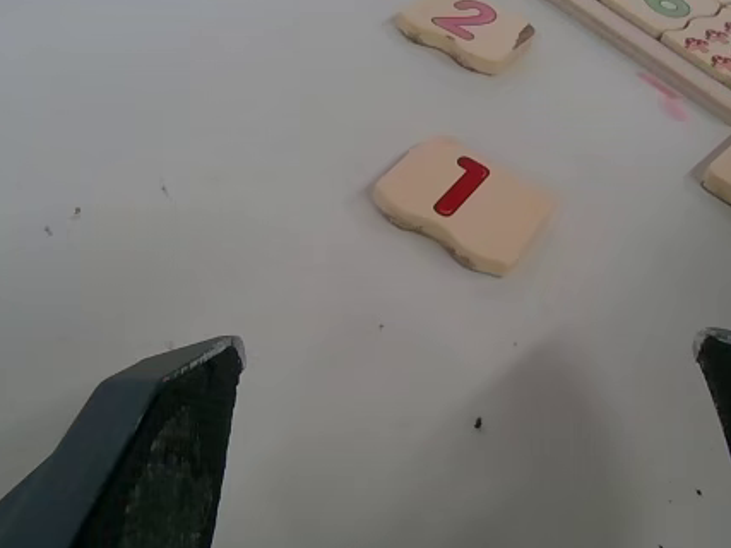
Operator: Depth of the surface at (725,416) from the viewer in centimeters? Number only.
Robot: 9.0
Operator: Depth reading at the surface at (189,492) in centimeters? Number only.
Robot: 7.8
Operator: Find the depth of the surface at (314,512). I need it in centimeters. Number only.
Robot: 10.4
